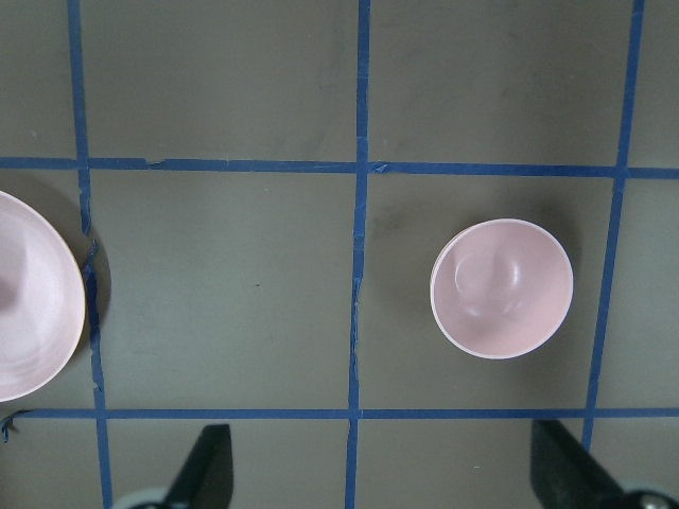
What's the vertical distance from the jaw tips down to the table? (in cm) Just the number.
29.0

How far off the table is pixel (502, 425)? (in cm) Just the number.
0.0

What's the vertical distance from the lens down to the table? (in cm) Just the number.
43.6

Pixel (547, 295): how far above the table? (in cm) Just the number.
3.5

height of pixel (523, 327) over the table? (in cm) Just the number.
3.1

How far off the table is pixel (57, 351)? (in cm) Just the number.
1.7

